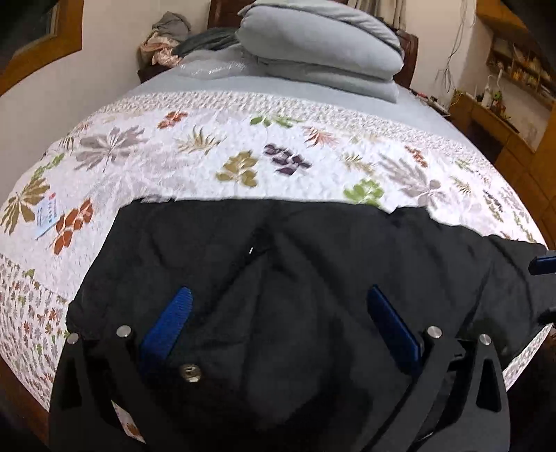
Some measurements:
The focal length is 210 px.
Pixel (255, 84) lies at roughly 25.7in from the camera.
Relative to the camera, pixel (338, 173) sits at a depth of 12.9in.
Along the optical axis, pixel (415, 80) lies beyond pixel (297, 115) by 34.7in.
